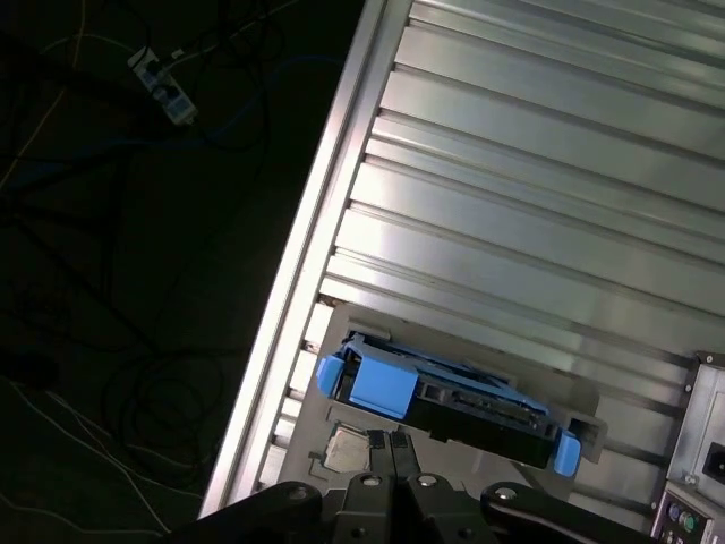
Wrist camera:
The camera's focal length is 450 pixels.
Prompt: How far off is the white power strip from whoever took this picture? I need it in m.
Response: 1.197

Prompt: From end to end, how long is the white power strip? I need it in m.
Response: 0.238

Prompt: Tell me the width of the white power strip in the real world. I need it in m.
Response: 0.073

